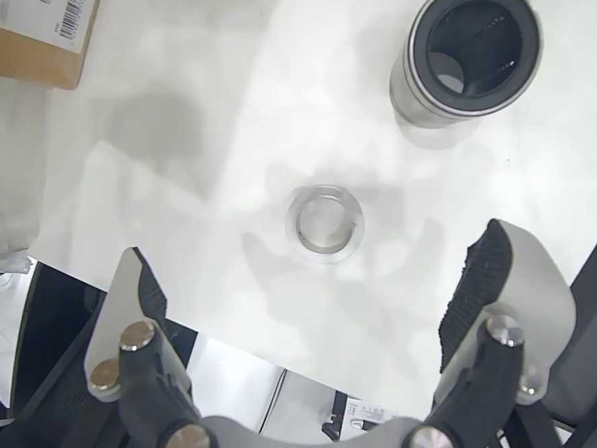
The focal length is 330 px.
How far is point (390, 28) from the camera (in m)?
0.182
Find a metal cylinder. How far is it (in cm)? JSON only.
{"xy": [471, 51], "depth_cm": 15.7}
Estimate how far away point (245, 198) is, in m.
0.217
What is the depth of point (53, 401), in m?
0.528
